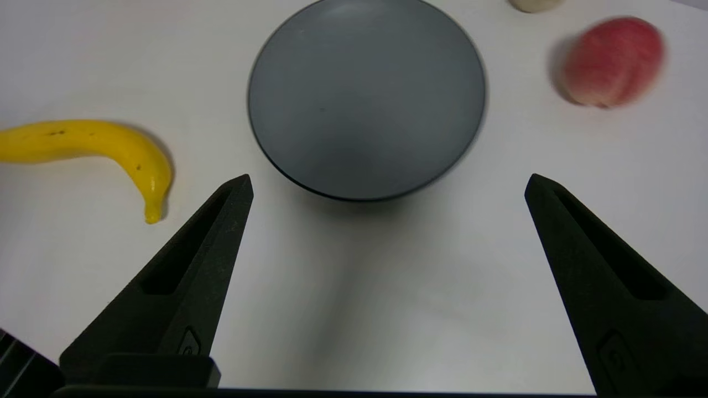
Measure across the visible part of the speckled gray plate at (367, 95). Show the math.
Actual span ≈ 23.2 cm
Edge pixels: (248, 100), (484, 100)
Span in the image = 484 − 248 = 236 px
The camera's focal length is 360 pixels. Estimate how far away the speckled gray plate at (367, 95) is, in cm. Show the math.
Depth = focal length × actual span ÷ span in the image = 360 × 23.2 ÷ 236 = 35.4 cm
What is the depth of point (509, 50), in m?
0.390
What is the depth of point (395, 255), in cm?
32.6
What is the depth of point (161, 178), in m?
0.332
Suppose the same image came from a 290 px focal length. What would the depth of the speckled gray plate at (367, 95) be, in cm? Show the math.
Depth = focal length × actual span ÷ span in the image = 290 × 23.2 ÷ 236 = 28.5 cm
